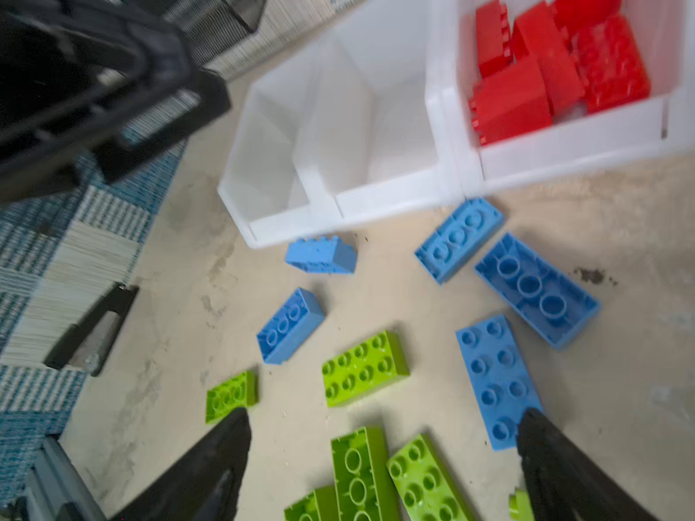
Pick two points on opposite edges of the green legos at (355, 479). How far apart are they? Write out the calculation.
Physical size ≈ 3.7 cm
Endpoints: (335, 481), (389, 477)
Size in the image = √((389 − 335)² + (481 − 477)²) = 54 px
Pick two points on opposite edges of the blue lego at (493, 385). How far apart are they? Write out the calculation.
Physical size ≈ 3.2 cm
Endpoints: (474, 392), (529, 373)
Size in the image = √((529 − 474)² + (392 − 373)²) = 58 px
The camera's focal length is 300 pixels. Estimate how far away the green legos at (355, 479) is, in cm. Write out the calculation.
Depth = focal length × physical size ÷ size in the image = 300 × 3.7 ÷ 54 = 20.6 cm
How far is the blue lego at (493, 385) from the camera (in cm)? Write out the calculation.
Depth = focal length × physical size ÷ size in the image = 300 × 3.2 ÷ 58 = 16.6 cm
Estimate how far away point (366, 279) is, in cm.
26.7
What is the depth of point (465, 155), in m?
0.192
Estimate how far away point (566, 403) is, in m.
0.165
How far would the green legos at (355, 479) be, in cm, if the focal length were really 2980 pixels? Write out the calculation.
Depth = focal length × physical size ÷ size in the image = 2980 × 3.7 ÷ 54 = 204.2 cm
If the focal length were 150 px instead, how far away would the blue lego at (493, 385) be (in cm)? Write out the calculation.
Depth = focal length × physical size ÷ size in the image = 150 × 3.2 ÷ 58 = 8.3 cm
